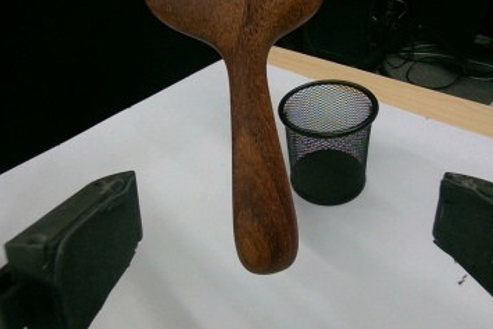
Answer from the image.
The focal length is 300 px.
Which has the shorter real-world length, the handle or the cup?
A) the cup
B) the handle
B
depth check: moving the handle to the cup, does it go closer to the camera or farther from it?
A) farther
B) closer
A
Direction in the image for moving the handle to the cup? Pick up or down.
A) up
B) down
A
Does the cup have to shift right or left so it's in the horizontal middle of the photo?
A) left
B) right
A
